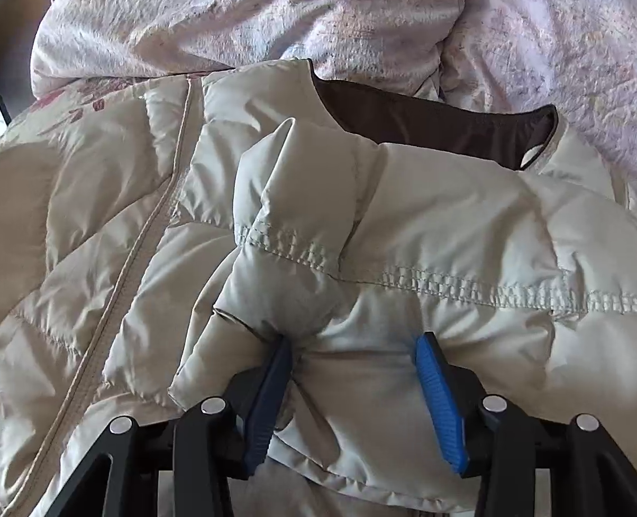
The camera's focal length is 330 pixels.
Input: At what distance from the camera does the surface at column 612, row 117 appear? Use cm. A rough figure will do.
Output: 20
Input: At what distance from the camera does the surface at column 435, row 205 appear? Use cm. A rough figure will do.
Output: 11
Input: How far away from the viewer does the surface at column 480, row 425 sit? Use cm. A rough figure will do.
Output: 6
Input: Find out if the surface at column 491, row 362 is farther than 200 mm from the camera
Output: no
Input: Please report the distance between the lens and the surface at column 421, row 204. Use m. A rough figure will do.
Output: 0.11
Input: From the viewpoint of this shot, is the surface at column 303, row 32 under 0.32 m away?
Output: yes
